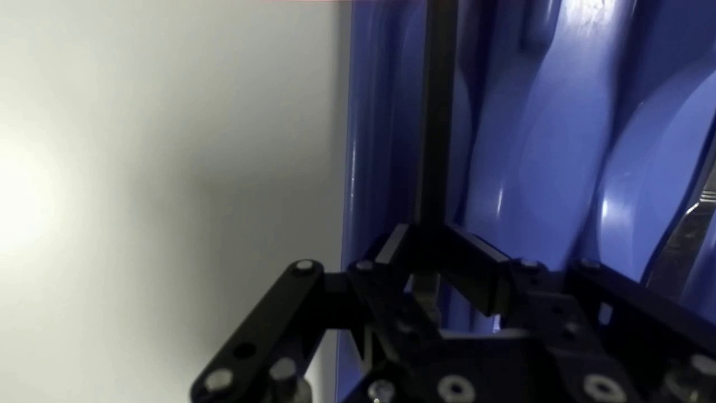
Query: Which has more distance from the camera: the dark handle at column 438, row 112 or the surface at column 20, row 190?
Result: the surface at column 20, row 190
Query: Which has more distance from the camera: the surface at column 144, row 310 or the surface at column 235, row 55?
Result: the surface at column 144, row 310
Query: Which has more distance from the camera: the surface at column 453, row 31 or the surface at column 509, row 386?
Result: the surface at column 453, row 31
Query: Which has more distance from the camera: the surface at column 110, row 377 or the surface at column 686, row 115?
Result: the surface at column 110, row 377
